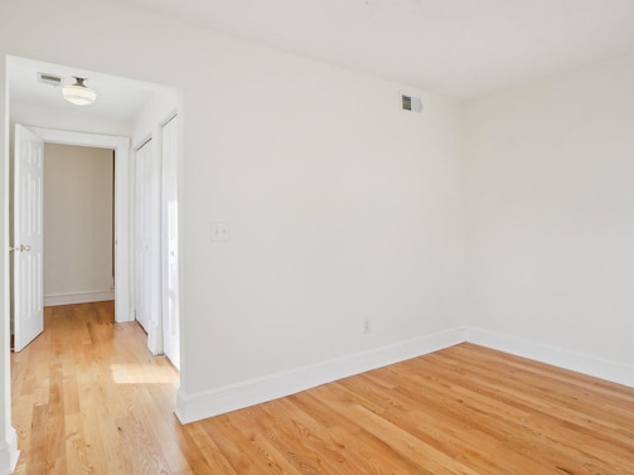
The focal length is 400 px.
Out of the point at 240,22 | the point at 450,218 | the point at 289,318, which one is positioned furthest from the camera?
the point at 450,218

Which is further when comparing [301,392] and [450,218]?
[450,218]

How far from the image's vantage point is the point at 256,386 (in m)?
2.78

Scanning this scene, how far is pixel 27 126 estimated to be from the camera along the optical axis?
459cm

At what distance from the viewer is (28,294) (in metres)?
4.23

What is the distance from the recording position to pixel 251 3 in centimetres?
231

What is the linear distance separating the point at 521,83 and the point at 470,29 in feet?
4.26

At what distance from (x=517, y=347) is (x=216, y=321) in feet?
9.05

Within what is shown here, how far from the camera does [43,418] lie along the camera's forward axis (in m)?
2.65

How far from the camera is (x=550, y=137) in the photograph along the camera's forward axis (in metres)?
3.35

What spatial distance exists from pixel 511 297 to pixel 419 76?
2.23 metres

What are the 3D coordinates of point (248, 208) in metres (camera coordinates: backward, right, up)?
(-2.79, -0.46, 0.20)

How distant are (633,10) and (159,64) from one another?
2842mm

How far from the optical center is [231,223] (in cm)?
272

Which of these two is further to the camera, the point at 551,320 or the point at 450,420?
the point at 551,320

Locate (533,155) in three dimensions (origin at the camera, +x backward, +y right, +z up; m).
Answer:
(-3.49, 1.97, 0.74)

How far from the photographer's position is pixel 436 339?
3.84 metres

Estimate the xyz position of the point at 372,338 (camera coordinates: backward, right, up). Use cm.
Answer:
(-341, 48, -87)

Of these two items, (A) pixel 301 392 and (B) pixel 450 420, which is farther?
(A) pixel 301 392

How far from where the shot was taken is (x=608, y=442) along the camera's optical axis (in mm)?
2100

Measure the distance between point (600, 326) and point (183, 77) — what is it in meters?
3.56

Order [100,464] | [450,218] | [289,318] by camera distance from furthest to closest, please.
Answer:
1. [450,218]
2. [289,318]
3. [100,464]

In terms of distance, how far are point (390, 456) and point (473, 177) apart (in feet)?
9.63
